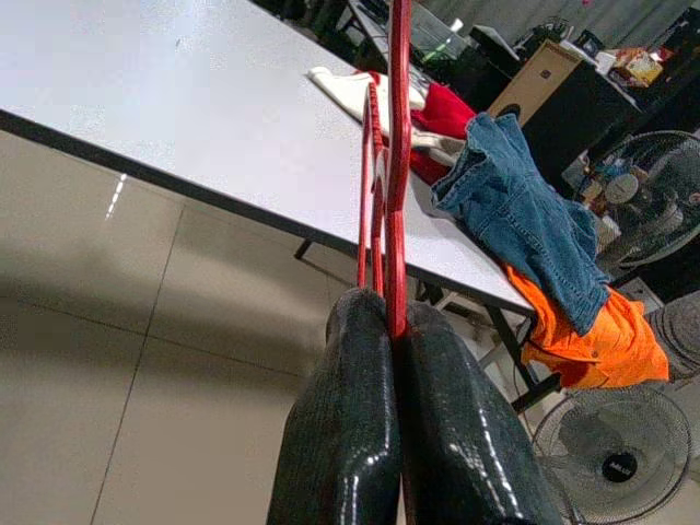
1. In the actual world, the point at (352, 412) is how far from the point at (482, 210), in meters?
About 0.644 meters.
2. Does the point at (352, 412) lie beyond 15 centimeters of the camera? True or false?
False.
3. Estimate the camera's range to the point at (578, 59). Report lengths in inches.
That's 51.4 inches.
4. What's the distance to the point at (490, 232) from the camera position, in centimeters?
Looks like 66.9 centimeters.
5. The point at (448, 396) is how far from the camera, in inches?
About 2.5 inches.
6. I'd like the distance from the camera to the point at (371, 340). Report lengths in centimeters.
Roughly 7.5 centimeters.
